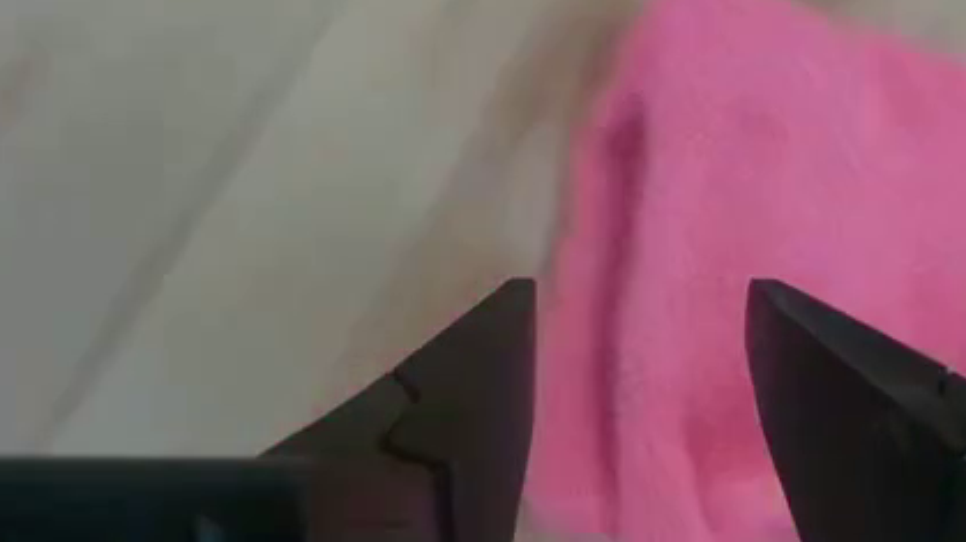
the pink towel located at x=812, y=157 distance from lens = 19.7 centimetres
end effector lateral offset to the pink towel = right by 5.2 centimetres
